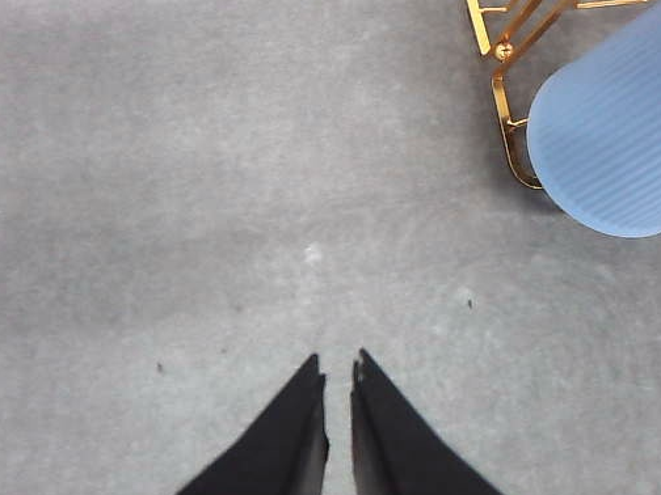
[INFO] camera range to point [618, 358]: 29.7 cm
[INFO] 3D dist point [443, 32] to point [523, 343]: 16.8 cm
[INFO] range to point [312, 280]: 28.6 cm
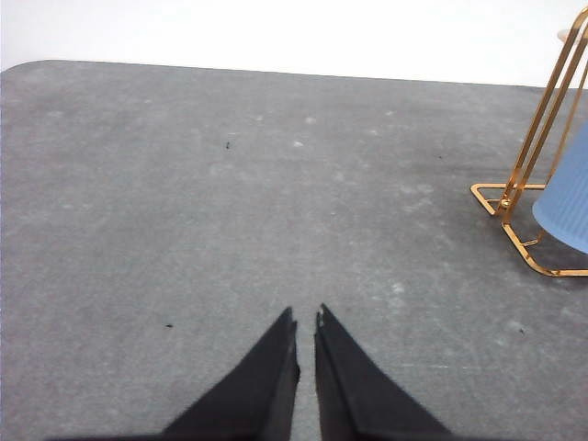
[INFO] camera range to point [418, 169]: 44.4 cm
[INFO] 3D dist point [356, 96] to point [322, 147]: 19.2 cm
[INFO] range to point [484, 19]: 64.9 cm
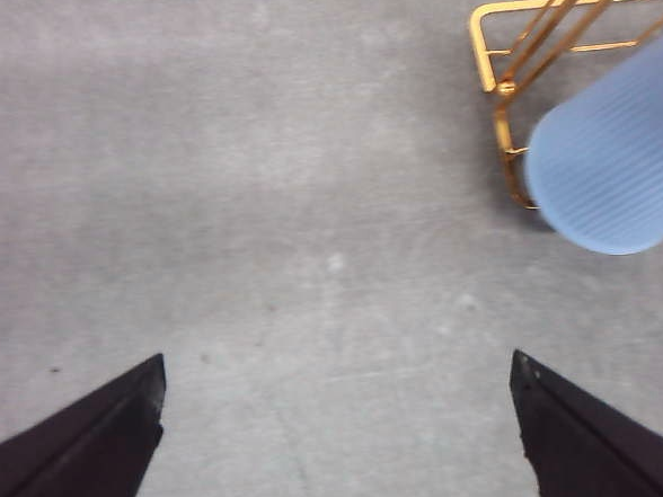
[INFO] camera range to point [97, 145]: 28.9 cm
[INFO] 3D dist point [581, 60] to point [438, 28]: 9.4 cm
[INFO] range to point [581, 60]: 32.4 cm
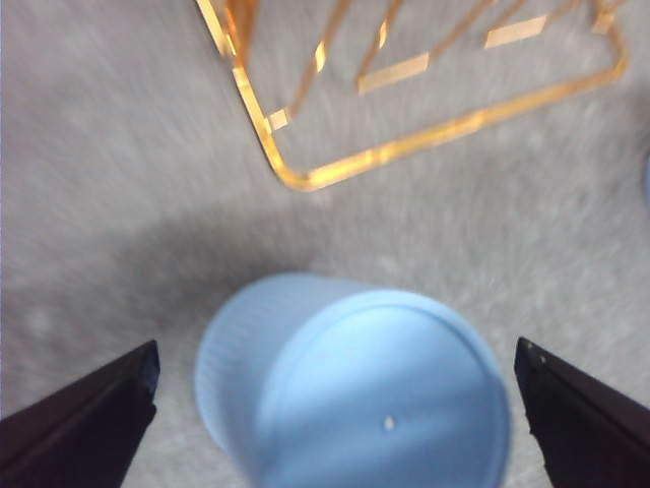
[INFO] camera range to point [352, 253]: 21.9 cm
[INFO] 3D dist point [352, 253] to point [388, 298]: 11.7 cm
[INFO] range to point [260, 42]: 22.6 cm
